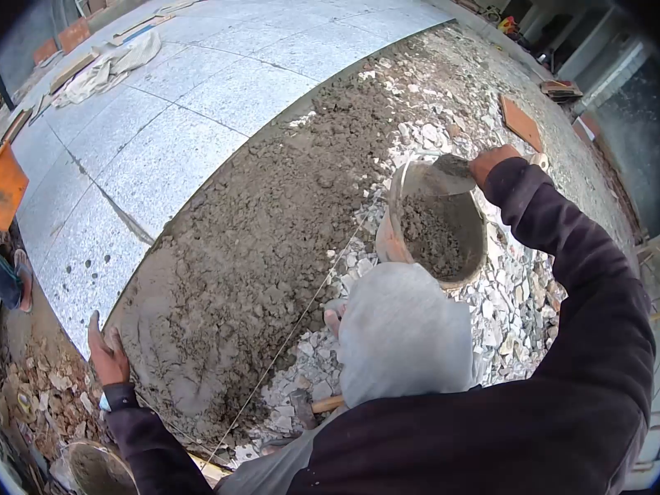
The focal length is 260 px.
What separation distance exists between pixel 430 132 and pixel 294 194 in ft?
2.255

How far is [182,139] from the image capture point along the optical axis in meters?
0.648

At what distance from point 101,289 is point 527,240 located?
0.885 meters

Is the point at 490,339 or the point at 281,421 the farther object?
the point at 490,339

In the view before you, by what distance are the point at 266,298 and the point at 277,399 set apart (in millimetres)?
257

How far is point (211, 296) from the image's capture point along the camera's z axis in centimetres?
52.2

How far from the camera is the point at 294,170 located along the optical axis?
73.4 centimetres

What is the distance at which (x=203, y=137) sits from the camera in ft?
2.163

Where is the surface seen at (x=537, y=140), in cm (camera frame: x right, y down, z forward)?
(148.0, -80.5, 123.8)

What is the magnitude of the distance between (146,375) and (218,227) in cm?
41.5

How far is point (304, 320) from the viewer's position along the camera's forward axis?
59.2cm

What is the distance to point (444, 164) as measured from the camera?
0.410 meters

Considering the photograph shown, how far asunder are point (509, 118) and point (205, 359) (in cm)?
205.6

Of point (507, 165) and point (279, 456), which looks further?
point (279, 456)

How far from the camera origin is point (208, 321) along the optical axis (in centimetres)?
50.0

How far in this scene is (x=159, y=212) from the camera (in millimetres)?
558

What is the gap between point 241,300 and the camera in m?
0.540

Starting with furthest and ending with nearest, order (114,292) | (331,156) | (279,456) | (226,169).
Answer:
(331,156) > (226,169) > (114,292) > (279,456)

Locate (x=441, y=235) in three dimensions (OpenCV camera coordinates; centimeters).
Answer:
(31.1, -3.6, 66.1)

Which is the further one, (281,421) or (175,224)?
(175,224)

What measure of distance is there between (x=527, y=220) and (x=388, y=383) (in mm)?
255

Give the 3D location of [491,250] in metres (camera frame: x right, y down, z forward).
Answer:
(0.611, 0.000, 0.822)

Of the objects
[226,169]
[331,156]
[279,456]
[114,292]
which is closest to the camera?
[279,456]
